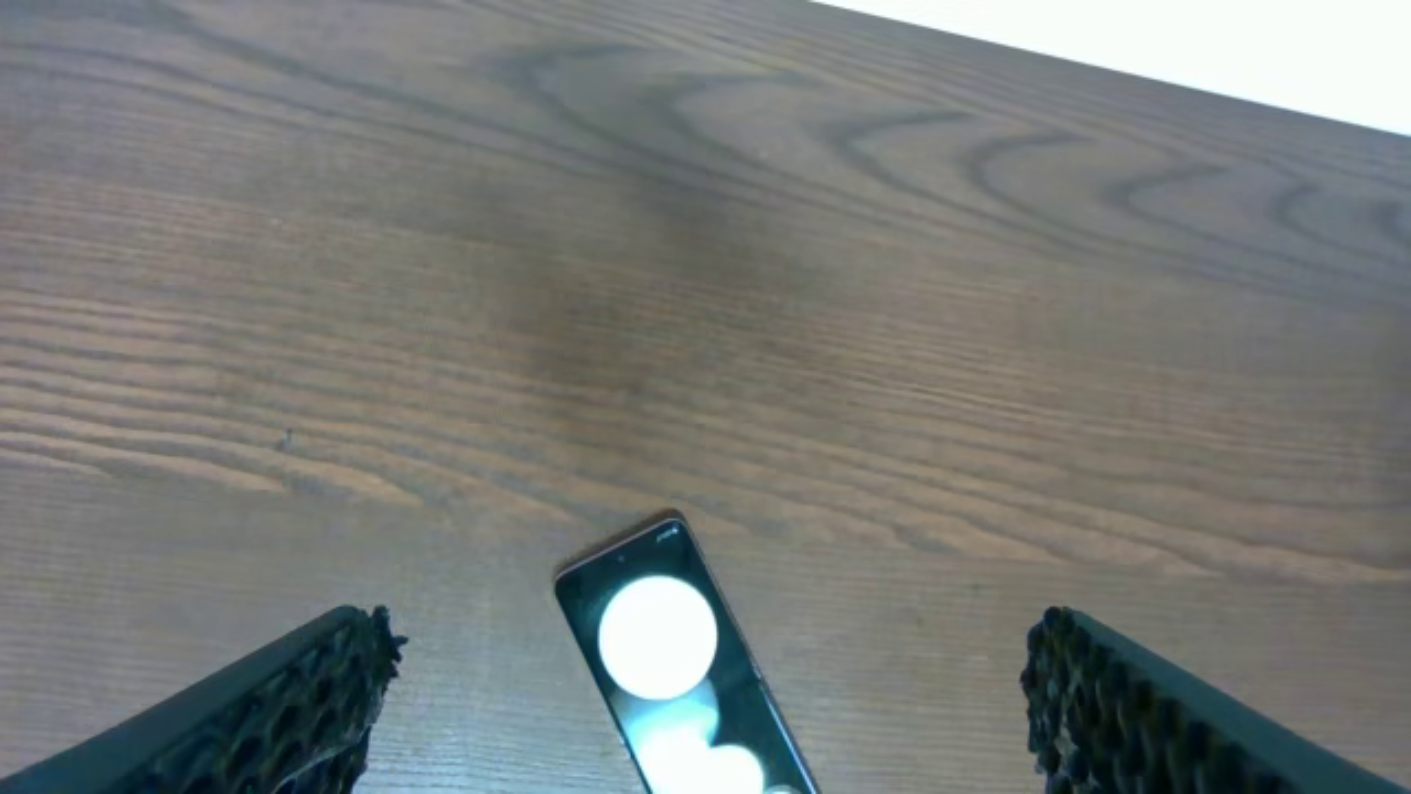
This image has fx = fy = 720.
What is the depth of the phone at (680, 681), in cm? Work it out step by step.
True size ≈ 6.9 cm
Opposite edges: (613, 715), (747, 648)
Size in pixels = √((747 − 613)² + (715 − 648)²) = 150 px
Distance from the camera = focal length × true size / size in pixels = 720 × 6.9 / 150 = 33.1 cm
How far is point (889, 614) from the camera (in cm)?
37.1
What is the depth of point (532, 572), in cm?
34.2
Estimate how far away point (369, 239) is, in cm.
37.0
